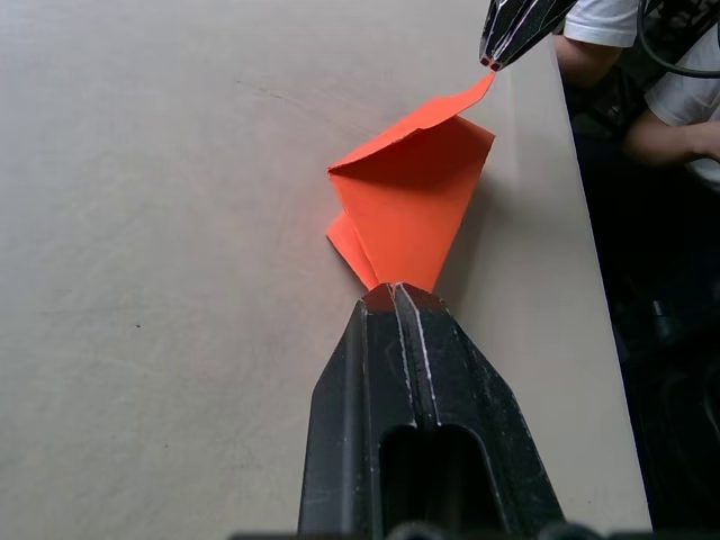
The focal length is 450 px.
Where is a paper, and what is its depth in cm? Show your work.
Position in the image: (406, 185)
Edges: (355, 150), (470, 197)
Size in pixels = √((470 - 355)² + (197 - 150)²) = 124 px
True size ≈ 4.7 cm
Distance from the camera = focal length · true size / size in pixels = 450 · 4.7 / 124 = 17.1 cm
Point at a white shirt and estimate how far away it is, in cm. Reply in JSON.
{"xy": [683, 107], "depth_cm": 81.8}
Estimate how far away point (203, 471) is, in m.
0.105
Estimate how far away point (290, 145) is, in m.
0.182
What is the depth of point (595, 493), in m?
0.142
